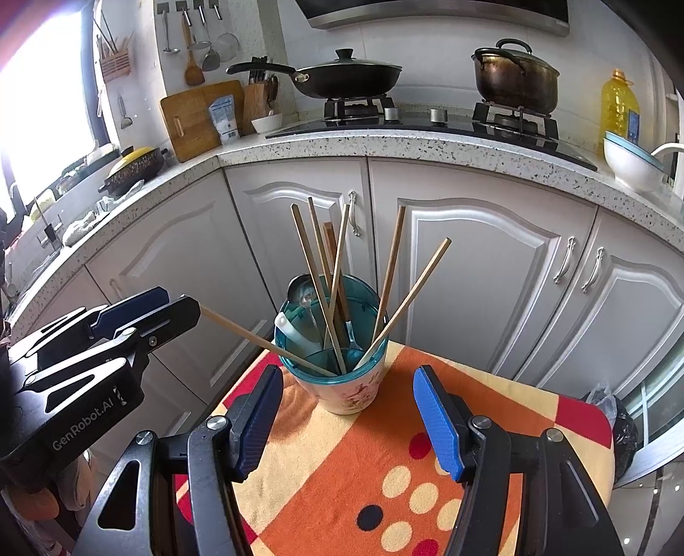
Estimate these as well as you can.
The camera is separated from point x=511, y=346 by 57.0 centimeters.
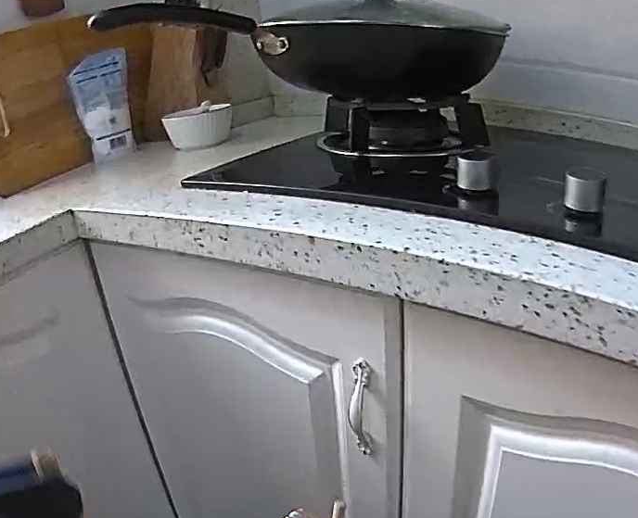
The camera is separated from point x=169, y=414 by 75.9 centimeters.
